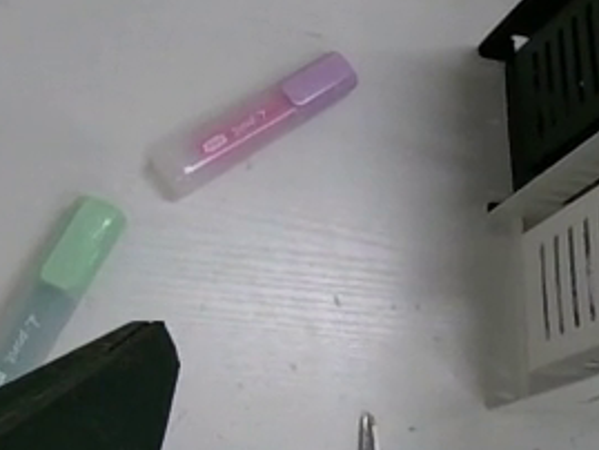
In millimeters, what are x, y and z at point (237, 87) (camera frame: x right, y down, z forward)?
(-30, -69, 457)

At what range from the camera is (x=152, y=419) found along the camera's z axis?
0.15m

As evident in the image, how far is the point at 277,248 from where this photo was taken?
1.424 feet

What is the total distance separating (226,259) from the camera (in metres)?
0.43

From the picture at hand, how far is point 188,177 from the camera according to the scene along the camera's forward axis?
42.7cm

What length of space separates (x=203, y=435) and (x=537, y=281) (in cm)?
17.4

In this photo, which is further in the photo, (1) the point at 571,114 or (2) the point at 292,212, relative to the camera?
(2) the point at 292,212

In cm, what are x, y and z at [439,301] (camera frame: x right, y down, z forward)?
(7.3, 4.0, 45.0)

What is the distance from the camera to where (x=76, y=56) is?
43.7 cm

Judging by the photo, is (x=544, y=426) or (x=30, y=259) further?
(x=544, y=426)

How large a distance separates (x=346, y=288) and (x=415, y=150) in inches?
3.58

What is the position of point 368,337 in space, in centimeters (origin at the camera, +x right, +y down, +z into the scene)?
(3.5, 5.6, 43.3)

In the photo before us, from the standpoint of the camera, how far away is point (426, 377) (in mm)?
434

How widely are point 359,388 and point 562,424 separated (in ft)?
0.38

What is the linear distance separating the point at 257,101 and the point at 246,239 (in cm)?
6.9

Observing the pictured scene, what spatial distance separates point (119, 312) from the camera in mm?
403

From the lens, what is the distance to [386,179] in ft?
1.52

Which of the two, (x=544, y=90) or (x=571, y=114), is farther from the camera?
(x=544, y=90)

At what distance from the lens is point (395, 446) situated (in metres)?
0.42

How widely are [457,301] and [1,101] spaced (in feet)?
0.77

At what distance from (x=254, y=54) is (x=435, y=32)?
4.36 inches
